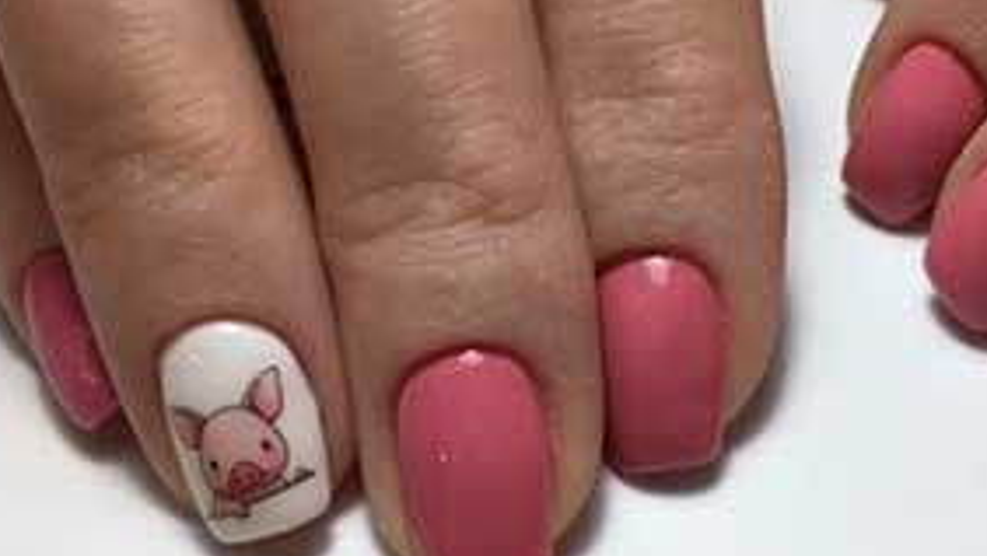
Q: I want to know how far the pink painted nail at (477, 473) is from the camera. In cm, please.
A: Roughly 18.0cm from the viewpoint.
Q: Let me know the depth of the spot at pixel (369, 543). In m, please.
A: Close to 0.185m.
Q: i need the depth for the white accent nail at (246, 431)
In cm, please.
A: About 18.1cm from the camera.
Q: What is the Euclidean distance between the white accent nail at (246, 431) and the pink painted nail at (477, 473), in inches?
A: They're about 0.6in apart.
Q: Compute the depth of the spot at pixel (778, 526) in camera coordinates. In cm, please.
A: I'd estimate 18.5cm.
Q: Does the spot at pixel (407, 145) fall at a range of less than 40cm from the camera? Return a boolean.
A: True
